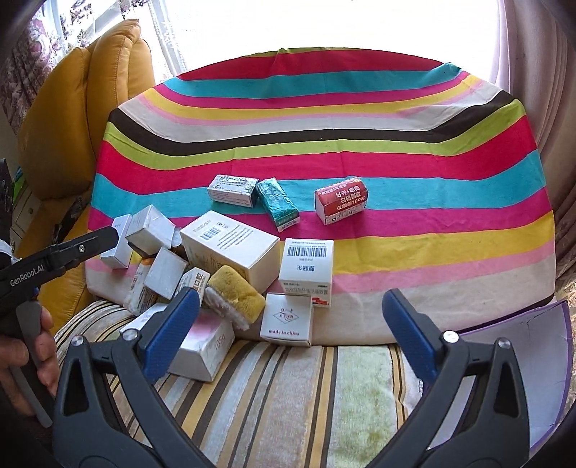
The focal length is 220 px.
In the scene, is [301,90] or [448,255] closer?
[448,255]

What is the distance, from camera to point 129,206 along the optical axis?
0.348 metres

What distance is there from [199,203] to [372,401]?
0.335 m

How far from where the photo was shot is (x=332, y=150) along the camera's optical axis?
1.195 feet

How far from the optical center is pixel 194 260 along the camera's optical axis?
22.4cm

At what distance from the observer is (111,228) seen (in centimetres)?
13.8

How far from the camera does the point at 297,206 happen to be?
0.294 meters

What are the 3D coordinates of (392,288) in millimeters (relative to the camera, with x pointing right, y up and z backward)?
(106, -68, -210)

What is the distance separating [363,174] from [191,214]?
26.7 centimetres

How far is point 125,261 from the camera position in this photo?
0.264 metres

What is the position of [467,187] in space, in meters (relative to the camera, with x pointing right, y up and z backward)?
(0.290, 0.060, -0.277)

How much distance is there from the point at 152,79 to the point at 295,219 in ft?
1.953

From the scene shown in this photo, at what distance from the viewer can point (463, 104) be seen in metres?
0.313

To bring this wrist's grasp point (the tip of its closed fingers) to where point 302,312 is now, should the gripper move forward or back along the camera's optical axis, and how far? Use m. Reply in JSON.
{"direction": "forward", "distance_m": 0.041}

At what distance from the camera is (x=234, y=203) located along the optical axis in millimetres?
307

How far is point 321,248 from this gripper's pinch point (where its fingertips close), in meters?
0.052

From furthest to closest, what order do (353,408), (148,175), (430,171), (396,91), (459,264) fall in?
(396,91) → (148,175) → (430,171) → (459,264) → (353,408)

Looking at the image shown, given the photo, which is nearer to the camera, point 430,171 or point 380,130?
point 430,171

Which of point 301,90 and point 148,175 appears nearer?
point 148,175

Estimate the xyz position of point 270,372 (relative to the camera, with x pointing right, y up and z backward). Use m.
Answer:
(-0.016, -0.114, -0.142)

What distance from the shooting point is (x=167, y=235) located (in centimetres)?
22.0

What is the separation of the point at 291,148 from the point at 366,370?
35.5cm

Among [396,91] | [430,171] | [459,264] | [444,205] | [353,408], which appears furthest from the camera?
[396,91]

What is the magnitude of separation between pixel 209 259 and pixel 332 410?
16.9 centimetres

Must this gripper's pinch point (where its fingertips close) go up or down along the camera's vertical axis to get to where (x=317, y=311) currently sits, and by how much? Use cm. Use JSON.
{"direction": "down", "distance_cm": 5.1}

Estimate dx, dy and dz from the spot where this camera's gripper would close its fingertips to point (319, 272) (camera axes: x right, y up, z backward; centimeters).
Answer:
(2.0, 0.0, -3.3)

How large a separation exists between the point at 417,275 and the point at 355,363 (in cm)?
12.1
